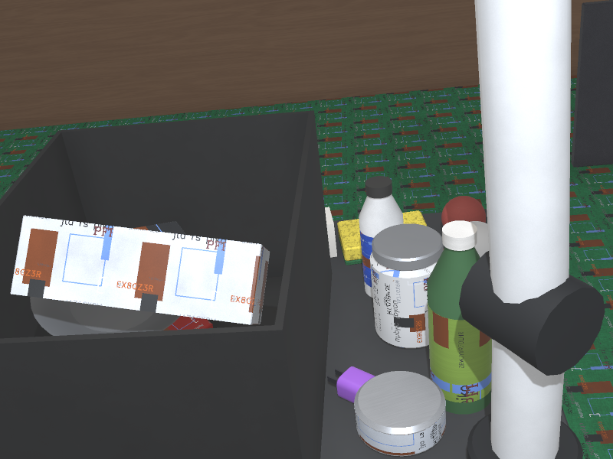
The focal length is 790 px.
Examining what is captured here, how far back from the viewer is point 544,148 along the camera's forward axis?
0.495 meters

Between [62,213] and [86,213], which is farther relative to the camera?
[86,213]

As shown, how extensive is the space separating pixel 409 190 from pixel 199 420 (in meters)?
2.263

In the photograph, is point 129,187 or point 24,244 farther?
point 129,187

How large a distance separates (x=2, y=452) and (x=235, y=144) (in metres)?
0.426

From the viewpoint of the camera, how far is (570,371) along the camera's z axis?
1.895m

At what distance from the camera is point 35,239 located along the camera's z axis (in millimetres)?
671

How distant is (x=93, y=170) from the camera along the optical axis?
0.932m

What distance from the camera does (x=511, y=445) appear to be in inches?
25.16

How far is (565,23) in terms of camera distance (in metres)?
0.460

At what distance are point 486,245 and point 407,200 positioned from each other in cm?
181.9

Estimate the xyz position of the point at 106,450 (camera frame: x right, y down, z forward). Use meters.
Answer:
(-0.155, 0.172, 0.608)

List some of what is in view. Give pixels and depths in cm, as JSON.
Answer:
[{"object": "jar", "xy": [403, 282], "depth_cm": 79.8}, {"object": "can", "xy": [400, 413], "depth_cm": 71.6}, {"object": "bottle", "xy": [450, 333], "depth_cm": 70.9}, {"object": "charger", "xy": [349, 382], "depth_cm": 77.4}]

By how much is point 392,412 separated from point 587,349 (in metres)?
0.200

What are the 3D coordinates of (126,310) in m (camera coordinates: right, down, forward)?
(-0.172, 0.078, 0.750)

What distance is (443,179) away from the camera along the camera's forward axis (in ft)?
9.281

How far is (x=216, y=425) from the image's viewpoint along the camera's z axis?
1.927ft

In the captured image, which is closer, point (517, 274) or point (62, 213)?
point (517, 274)
